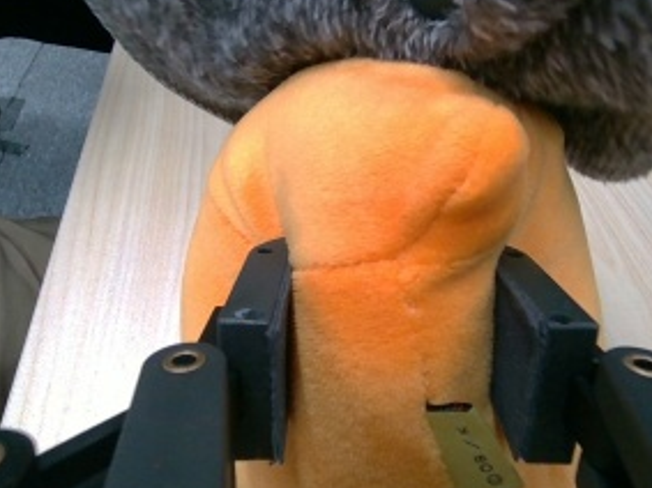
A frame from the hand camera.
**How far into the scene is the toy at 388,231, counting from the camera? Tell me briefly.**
80 millimetres.

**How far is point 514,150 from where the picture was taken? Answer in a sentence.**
Its depth is about 78 millimetres.

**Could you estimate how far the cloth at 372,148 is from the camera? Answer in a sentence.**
I'd say 81 millimetres.

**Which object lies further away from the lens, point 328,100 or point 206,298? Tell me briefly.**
point 206,298

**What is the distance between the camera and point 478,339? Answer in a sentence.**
I'd say 83 millimetres.

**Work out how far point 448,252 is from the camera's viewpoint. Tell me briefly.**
Looks like 80 millimetres.

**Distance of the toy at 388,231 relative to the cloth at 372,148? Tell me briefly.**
Straight line: 14 millimetres.

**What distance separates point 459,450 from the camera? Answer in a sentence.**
It's about 79 millimetres away.

